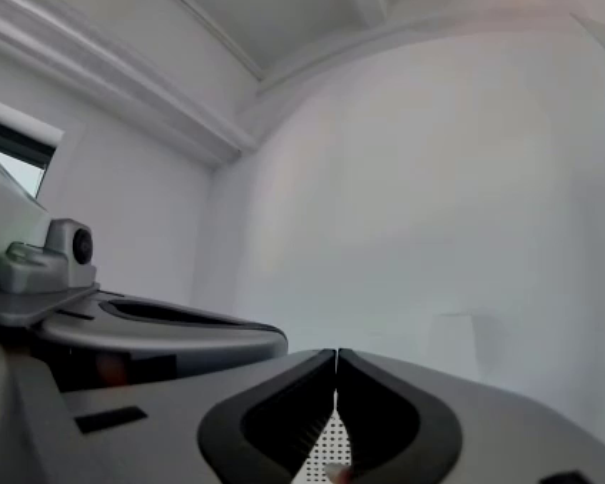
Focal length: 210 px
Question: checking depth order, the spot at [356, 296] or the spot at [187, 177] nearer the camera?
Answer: The spot at [356, 296], it seems.

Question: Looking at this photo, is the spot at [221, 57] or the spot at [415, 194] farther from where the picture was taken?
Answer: That's the spot at [221, 57].

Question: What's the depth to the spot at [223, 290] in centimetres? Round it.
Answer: Close to 127 centimetres.

